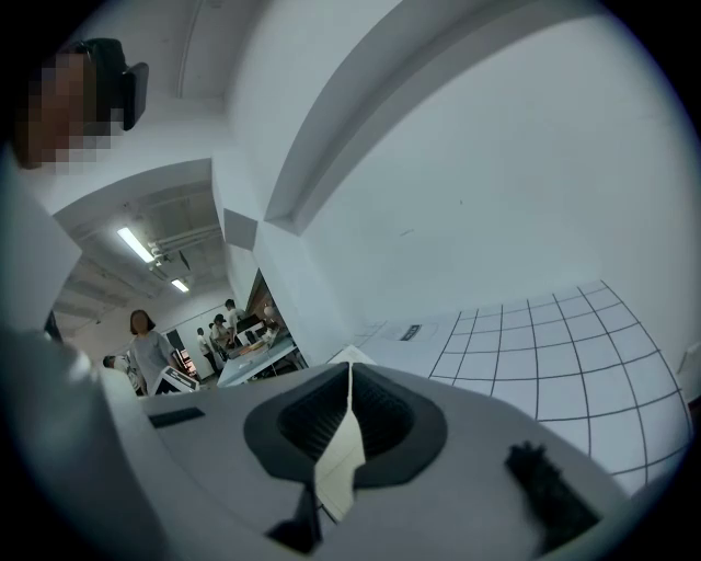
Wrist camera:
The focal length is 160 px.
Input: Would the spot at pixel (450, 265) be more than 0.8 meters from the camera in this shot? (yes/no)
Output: No.
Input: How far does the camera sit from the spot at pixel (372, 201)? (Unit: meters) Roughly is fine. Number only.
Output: 0.51
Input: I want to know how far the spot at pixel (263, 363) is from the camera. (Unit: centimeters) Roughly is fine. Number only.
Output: 104
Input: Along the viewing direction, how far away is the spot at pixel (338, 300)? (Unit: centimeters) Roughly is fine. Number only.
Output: 86
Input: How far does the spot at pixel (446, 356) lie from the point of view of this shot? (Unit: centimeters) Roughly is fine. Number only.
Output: 30
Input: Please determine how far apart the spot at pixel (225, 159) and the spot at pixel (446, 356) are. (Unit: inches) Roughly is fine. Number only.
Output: 55
